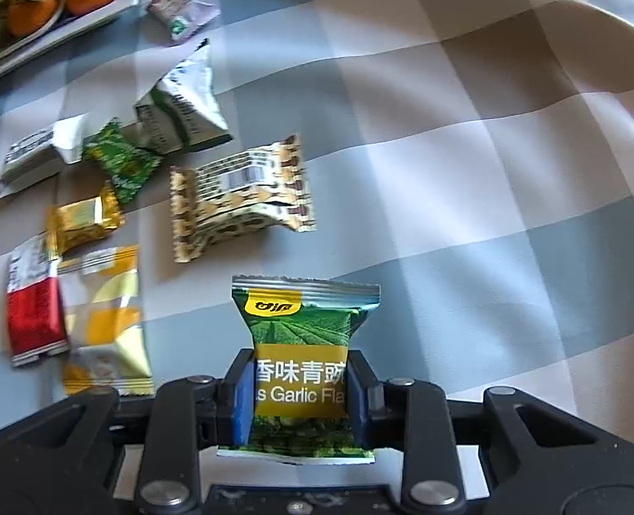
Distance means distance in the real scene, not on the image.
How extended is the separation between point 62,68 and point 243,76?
0.159 m

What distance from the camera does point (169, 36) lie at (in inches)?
11.07

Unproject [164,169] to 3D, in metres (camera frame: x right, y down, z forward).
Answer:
(-0.084, -0.048, 0.242)

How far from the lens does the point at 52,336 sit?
0.207 meters

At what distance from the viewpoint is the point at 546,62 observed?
22.2 centimetres

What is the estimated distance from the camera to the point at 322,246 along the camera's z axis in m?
0.214

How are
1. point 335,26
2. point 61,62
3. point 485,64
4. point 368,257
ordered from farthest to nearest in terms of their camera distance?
point 61,62, point 335,26, point 485,64, point 368,257

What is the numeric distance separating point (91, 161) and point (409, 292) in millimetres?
200

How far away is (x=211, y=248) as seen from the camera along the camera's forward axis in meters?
0.223

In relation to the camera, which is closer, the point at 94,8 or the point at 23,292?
the point at 23,292

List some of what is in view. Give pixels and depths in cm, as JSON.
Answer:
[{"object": "yellow-and-white packet", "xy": [108, 319], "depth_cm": 20.2}, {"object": "brown patterned packet", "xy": [241, 198], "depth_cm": 20.6}, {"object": "green pea packet", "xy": [303, 337], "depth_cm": 13.6}]

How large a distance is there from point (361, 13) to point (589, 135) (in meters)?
0.155

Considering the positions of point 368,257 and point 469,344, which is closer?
point 469,344

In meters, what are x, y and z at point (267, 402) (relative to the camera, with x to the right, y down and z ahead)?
(-0.014, 0.041, 0.127)

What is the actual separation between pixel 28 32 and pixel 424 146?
305 mm

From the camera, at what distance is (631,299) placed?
0.177 metres

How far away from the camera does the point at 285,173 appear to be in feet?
0.702

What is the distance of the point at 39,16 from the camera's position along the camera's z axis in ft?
0.880
